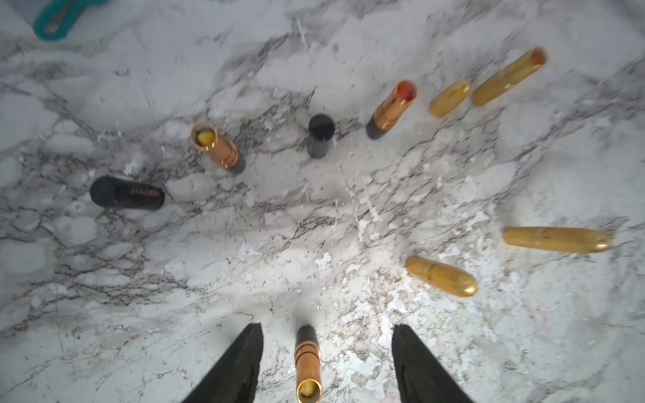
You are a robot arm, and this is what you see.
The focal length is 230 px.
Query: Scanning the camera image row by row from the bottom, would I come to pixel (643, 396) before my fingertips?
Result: Yes.
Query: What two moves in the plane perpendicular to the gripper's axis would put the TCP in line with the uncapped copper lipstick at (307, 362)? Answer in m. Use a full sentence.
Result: In the gripper's frame, pointing the fingers straight at the uncapped copper lipstick at (307, 362) calls for a shift of 0.012 meters left and 0.069 meters down.
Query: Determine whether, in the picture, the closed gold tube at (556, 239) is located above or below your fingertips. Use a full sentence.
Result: In the picture, the closed gold tube at (556, 239) is above the fingertips.
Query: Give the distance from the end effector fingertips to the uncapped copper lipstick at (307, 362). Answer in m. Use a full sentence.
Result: The gap between the jaw tips and the uncapped copper lipstick at (307, 362) is about 0.076 meters.
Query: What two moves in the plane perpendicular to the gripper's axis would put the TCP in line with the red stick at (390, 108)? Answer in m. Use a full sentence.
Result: The in-plane displacement from the gripper axis to the red stick at (390, 108) amounts to 0.048 meters right and 0.073 meters up.
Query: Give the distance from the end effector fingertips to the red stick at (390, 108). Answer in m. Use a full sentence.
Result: The gap between the jaw tips and the red stick at (390, 108) is about 0.144 meters.
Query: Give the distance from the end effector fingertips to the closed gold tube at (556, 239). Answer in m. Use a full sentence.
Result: The gap between the jaw tips and the closed gold tube at (556, 239) is about 0.204 meters.
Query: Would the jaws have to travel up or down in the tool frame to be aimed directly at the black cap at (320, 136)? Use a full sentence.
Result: To aim directly at the black cap at (320, 136), the end effector must shift, in its own frame, up.
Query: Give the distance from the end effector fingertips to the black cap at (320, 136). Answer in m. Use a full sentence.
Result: The gap between the jaw tips and the black cap at (320, 136) is about 0.119 meters.
